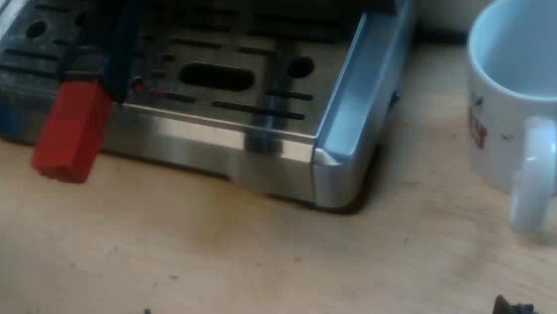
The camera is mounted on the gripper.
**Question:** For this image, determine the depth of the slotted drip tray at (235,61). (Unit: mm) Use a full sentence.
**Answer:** Along the camera's viewing axis, the slotted drip tray at (235,61) is 414 mm out.

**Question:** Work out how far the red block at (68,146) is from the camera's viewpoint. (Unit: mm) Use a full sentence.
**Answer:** In camera coordinates, the red block at (68,146) has a depth of 274 mm.

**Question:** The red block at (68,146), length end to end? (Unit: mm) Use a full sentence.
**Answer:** The actual length of the red block at (68,146) is close to 49 mm.

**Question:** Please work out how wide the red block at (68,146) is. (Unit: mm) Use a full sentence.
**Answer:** Edge to edge, the red block at (68,146) spans 27 mm.

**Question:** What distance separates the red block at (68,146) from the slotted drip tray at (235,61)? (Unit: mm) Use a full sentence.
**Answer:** The real-world distance between the red block at (68,146) and the slotted drip tray at (235,61) is approximately 170 mm.

